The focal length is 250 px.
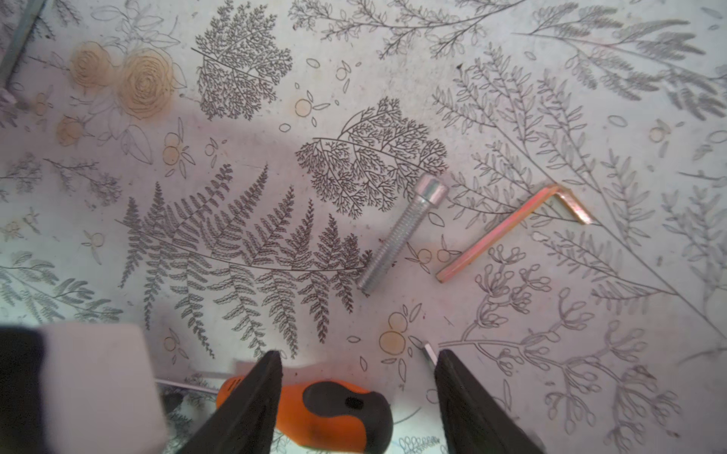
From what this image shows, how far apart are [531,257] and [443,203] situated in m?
0.046

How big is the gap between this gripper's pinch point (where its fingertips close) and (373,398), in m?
0.031

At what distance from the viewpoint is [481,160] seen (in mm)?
123

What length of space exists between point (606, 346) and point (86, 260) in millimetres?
280

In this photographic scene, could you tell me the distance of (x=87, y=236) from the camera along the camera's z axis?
153 mm

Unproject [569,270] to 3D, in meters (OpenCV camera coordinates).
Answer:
(0.096, 0.021, 0.116)

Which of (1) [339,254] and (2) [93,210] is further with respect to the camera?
(2) [93,210]

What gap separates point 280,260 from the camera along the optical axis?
0.136 metres

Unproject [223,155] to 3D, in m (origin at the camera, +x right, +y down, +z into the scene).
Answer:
(-0.076, -0.034, 0.141)

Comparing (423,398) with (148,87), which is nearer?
(423,398)

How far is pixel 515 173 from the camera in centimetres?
12.0

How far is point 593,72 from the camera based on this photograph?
0.116 metres

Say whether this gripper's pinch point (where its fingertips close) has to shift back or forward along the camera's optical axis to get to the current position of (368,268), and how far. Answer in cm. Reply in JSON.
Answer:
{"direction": "forward", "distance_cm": 2.9}

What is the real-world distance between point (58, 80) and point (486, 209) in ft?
0.857

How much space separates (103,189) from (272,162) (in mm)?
108

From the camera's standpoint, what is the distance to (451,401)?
81mm

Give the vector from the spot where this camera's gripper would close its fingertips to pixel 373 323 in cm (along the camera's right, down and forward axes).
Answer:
(0.8, -0.2, 3.4)

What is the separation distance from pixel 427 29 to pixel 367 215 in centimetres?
9.2

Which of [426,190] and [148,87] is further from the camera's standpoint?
[148,87]

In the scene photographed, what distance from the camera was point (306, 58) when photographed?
13.5cm

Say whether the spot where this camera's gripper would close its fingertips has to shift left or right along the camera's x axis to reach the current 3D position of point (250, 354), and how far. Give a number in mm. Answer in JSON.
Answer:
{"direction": "left", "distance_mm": 58}

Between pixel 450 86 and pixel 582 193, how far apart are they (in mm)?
77

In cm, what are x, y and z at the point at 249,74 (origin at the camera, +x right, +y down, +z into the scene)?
(-6.1, -7.5, 14.0)

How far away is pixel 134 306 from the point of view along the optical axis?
0.148 m

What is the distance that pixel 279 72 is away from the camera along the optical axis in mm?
137
